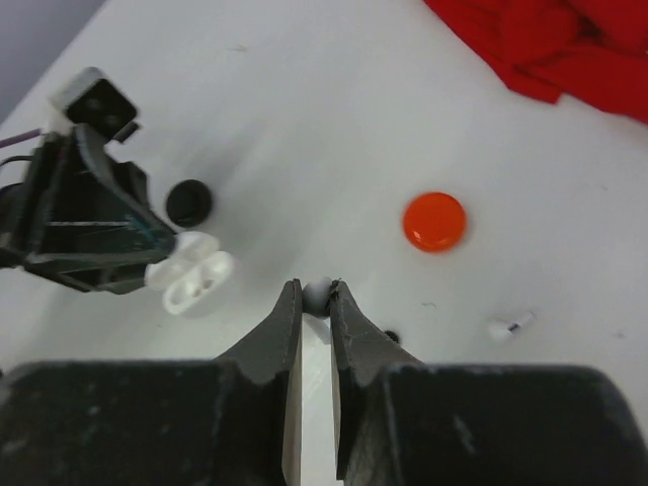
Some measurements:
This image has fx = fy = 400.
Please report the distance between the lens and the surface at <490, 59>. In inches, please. 13.5 inches
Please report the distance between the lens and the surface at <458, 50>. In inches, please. 14.4 inches
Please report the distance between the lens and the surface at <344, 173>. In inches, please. 14.1 inches
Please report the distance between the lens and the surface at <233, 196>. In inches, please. 15.2 inches
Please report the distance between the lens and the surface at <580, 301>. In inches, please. 10.8 inches
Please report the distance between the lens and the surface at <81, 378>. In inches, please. 1.3 inches
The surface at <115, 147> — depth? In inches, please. 18.0 inches
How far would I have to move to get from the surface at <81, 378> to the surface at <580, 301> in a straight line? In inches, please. 12.4 inches
